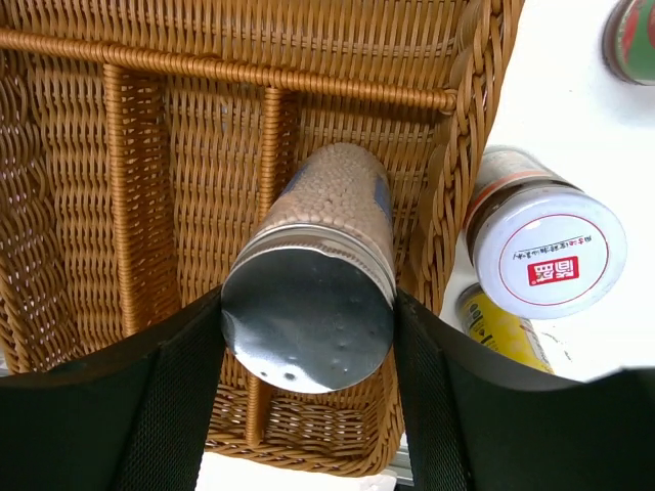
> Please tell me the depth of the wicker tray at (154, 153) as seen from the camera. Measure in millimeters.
248
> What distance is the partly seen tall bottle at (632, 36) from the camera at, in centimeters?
18.8
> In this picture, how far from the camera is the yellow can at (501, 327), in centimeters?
24.0
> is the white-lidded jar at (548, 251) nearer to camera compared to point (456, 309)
yes
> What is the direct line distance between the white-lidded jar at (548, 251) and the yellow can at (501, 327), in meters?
0.083
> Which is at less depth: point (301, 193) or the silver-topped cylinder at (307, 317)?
silver-topped cylinder at (307, 317)
